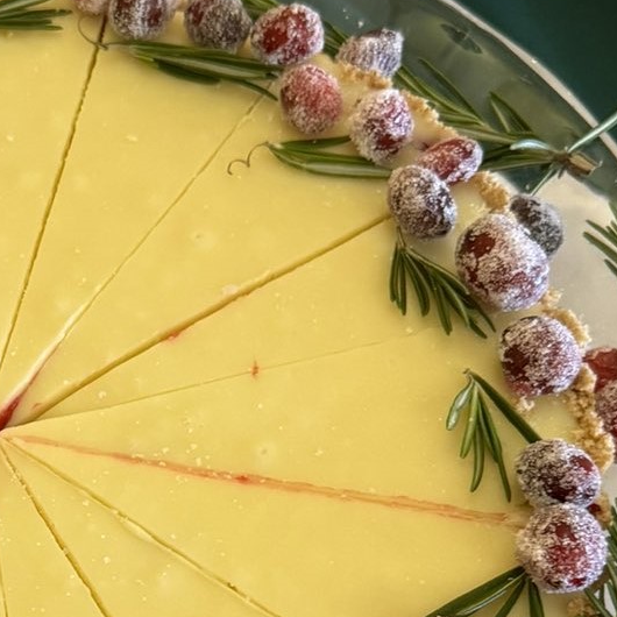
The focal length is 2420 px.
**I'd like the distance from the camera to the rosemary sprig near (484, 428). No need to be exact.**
470 millimeters

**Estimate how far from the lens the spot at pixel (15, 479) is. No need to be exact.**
483 millimeters

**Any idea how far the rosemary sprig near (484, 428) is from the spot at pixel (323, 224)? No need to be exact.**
57 millimeters

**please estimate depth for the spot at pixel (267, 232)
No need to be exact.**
495 millimeters

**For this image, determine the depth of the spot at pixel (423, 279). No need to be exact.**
486 millimeters

